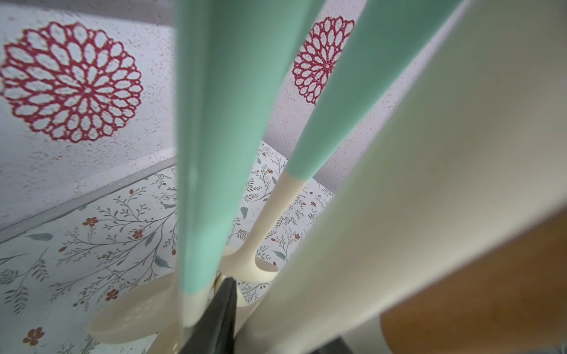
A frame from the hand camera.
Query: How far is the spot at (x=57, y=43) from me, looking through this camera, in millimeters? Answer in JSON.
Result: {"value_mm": 236}
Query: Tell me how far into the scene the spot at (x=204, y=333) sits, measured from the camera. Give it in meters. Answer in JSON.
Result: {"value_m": 0.062}
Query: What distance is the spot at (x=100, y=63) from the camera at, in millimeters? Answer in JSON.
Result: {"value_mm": 280}
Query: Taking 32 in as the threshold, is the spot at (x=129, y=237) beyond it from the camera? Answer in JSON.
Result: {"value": false}
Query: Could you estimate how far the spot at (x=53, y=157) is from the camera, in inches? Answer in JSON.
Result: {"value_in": 11.8}
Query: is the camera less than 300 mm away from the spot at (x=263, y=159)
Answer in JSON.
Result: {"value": false}
